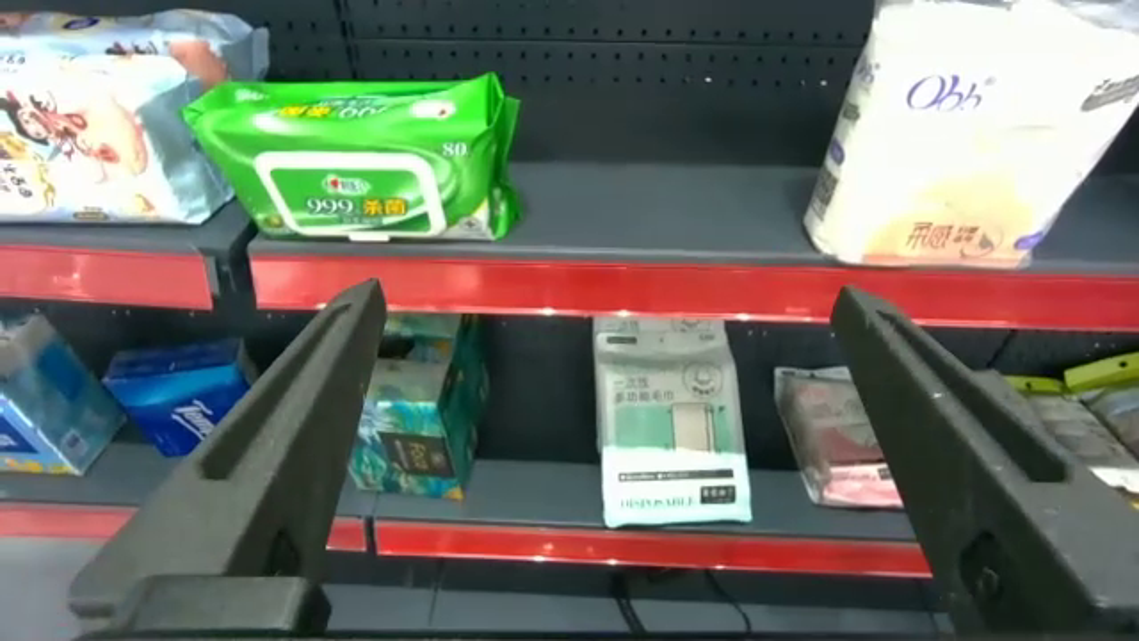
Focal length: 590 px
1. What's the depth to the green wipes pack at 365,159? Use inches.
Around 14.3 inches.
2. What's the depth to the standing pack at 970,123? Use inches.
Around 13.7 inches.
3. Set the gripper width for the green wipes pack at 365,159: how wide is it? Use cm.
That'd be about 10.3 centimeters.
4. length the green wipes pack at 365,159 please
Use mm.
Around 186 millimeters long.
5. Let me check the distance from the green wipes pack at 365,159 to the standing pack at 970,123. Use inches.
Around 14.3 inches, point to point.
